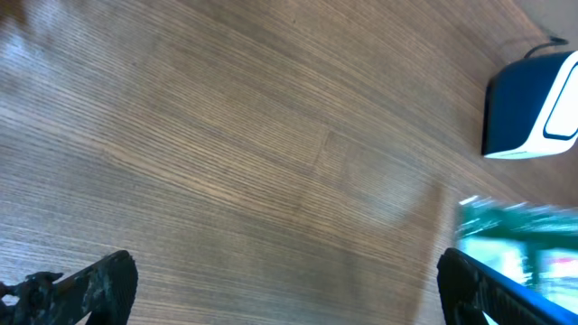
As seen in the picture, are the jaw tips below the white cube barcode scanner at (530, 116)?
Yes.
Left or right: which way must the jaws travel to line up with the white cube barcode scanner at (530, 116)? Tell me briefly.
Right!
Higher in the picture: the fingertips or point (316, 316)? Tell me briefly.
In the picture, the fingertips appear higher than point (316, 316).
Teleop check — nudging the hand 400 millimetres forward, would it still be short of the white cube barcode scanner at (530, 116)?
No.
